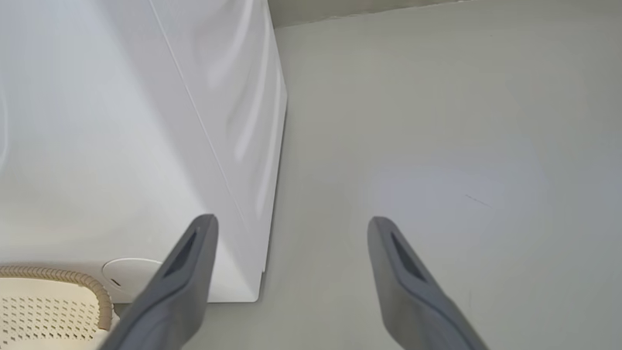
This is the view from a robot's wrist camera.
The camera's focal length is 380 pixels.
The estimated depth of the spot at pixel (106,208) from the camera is 29.8cm.
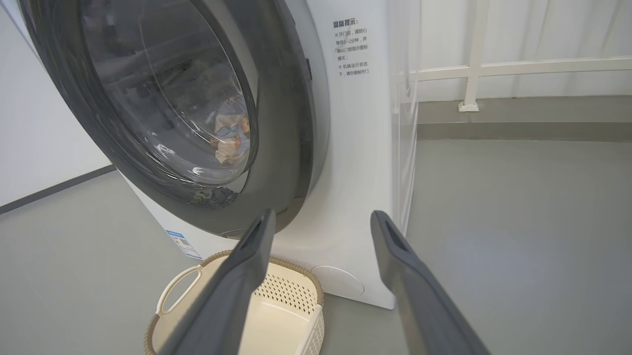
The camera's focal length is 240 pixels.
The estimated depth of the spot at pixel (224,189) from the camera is 36.2cm.
